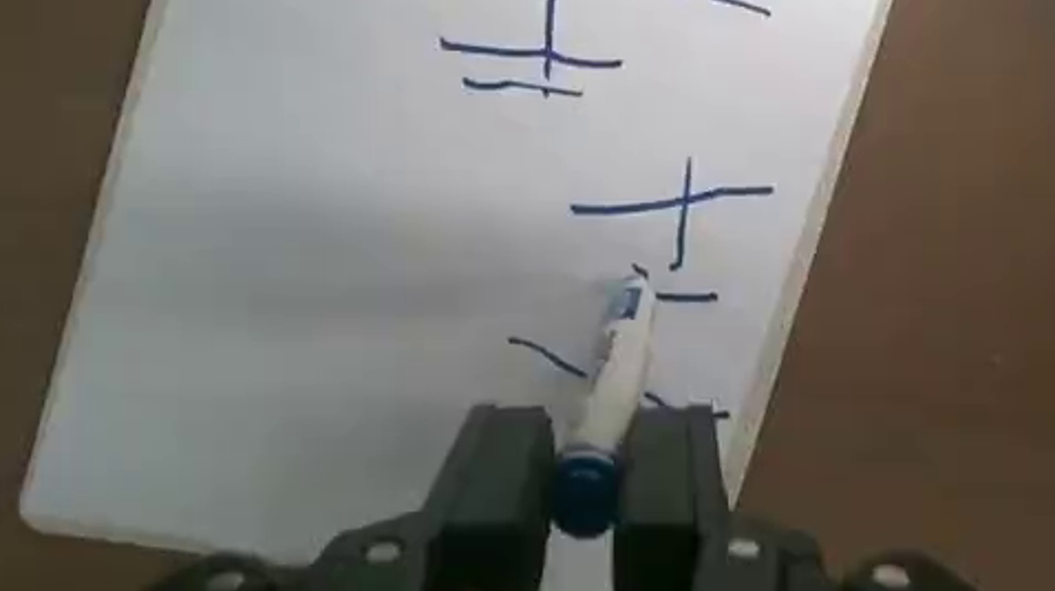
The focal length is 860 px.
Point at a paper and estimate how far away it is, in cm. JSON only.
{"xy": [519, 5], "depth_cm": 26.6}
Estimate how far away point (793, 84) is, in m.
0.29
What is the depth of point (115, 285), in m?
0.25
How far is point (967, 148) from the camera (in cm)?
31.0
